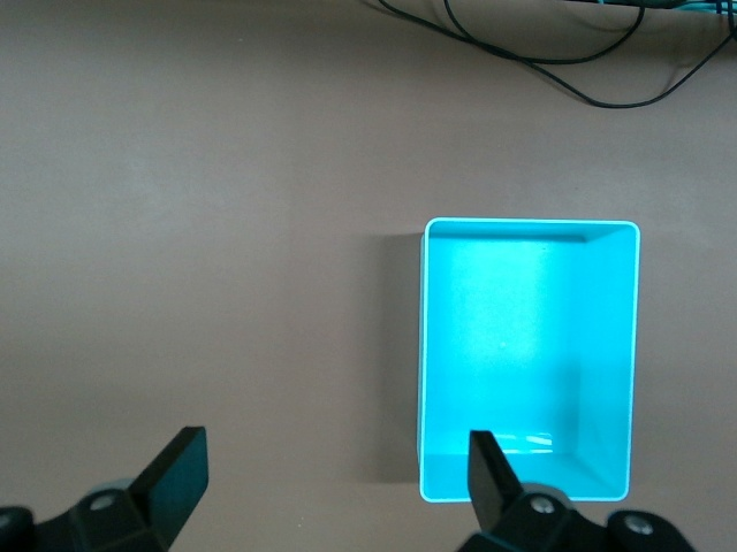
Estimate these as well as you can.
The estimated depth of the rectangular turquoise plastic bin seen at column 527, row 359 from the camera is 0.59 metres.
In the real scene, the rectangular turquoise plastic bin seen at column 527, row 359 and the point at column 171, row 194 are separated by 0.52 metres, point to point.
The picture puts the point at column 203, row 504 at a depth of 0.59 metres.
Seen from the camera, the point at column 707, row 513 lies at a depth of 0.61 metres.
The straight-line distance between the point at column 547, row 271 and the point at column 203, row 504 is 0.56 metres.
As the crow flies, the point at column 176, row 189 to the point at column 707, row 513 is 0.84 metres.
